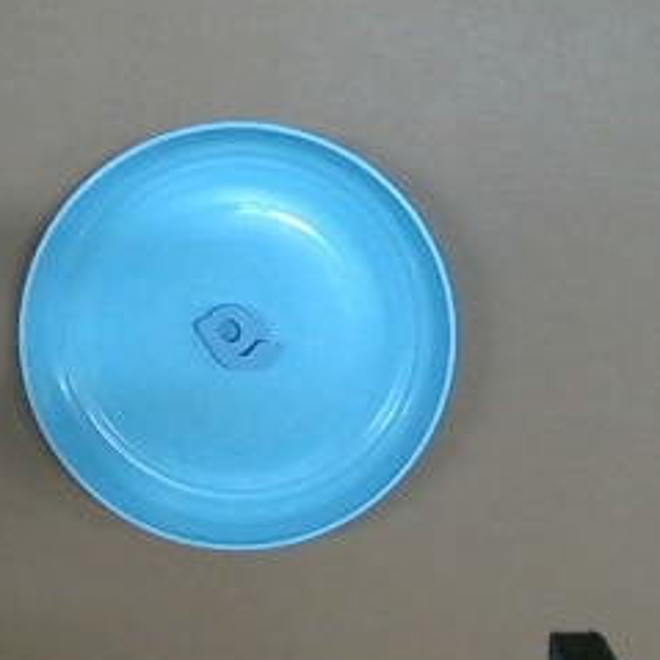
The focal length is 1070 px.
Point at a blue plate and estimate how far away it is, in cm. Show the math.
Pixel: (236, 313)
Edge pixels: (20, 335), (454, 335)
Span in pixels = 454 - 20 = 434 px
Real span ≈ 19.7 cm
Distance = focal length × real span / span in pixels = 1070 × 19.7 / 434 = 48.6 cm
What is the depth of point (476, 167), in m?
0.50
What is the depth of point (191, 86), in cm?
49.2
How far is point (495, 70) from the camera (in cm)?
49.4
